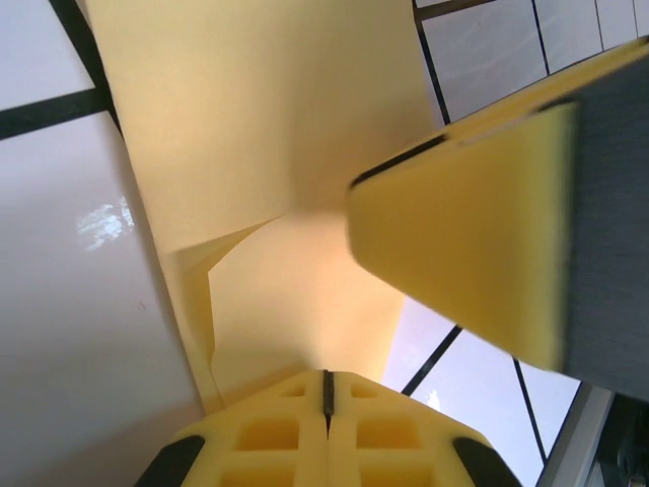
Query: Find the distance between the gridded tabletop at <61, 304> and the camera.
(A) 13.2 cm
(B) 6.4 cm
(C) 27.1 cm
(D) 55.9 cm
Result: B
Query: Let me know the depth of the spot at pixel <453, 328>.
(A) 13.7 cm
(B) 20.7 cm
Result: A
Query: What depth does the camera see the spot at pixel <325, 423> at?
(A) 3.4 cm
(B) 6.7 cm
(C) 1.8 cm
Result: B
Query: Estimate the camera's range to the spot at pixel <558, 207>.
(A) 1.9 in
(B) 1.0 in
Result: A
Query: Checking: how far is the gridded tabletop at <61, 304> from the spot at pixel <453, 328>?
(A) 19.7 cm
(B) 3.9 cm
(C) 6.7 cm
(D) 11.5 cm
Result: D
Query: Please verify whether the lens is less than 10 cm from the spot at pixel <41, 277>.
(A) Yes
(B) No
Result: A
